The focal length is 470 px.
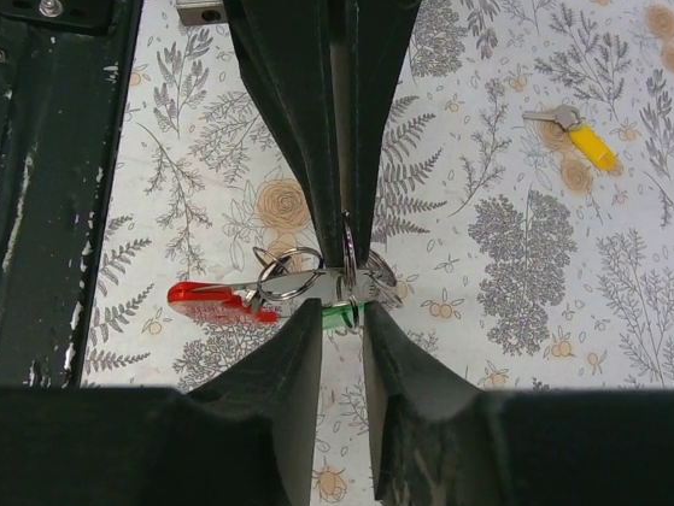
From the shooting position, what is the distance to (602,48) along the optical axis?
1.364ft

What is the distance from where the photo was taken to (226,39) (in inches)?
13.69

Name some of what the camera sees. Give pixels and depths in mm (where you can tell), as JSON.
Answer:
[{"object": "green cap", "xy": [340, 312], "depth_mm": 152}, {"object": "keyring", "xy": [214, 300]}]

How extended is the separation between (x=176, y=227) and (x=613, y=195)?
339mm

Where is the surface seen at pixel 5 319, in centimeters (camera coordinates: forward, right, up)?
(27.6, -19.4, -3.9)

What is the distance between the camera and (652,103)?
41.2cm

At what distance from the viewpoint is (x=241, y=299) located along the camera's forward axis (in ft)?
0.543

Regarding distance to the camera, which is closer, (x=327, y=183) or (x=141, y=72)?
(x=327, y=183)

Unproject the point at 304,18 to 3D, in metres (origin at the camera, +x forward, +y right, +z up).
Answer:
(0.102, -0.007, 0.051)

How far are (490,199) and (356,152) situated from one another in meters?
0.260

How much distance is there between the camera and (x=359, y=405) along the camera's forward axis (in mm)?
303

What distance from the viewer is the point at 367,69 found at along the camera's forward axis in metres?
0.111

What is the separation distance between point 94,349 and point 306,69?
0.797 feet

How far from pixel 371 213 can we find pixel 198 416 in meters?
0.103

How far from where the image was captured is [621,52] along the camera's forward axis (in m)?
0.419

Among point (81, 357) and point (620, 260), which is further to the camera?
point (620, 260)

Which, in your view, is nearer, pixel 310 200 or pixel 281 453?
pixel 281 453

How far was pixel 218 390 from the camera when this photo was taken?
0.079 meters
